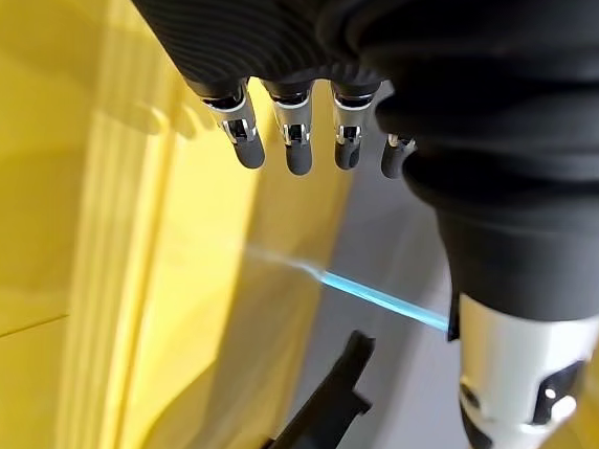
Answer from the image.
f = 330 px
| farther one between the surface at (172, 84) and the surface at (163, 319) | surface at (163, 319) |
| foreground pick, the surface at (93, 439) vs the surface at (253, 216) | surface at (93, 439) |
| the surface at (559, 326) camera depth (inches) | 2.4 |
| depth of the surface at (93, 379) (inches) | 8.3 |
